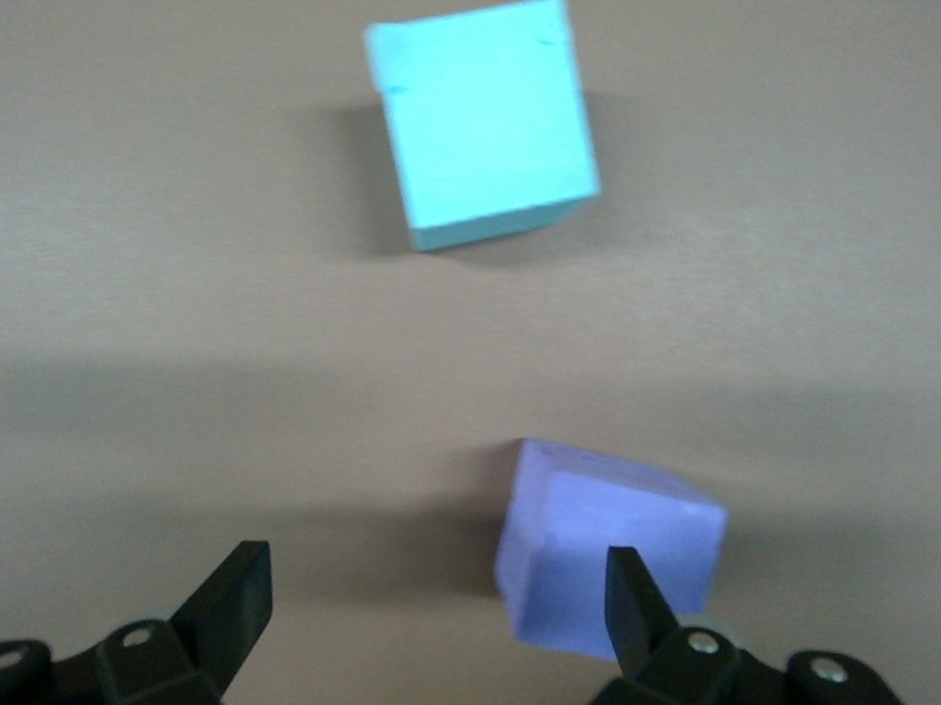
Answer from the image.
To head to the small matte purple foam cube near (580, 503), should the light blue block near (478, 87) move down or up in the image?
Down.
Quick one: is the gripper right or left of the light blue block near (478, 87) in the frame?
Left.
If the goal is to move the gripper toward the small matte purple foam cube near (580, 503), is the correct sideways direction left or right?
Right.
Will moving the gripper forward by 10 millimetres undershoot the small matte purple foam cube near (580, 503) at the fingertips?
Yes.
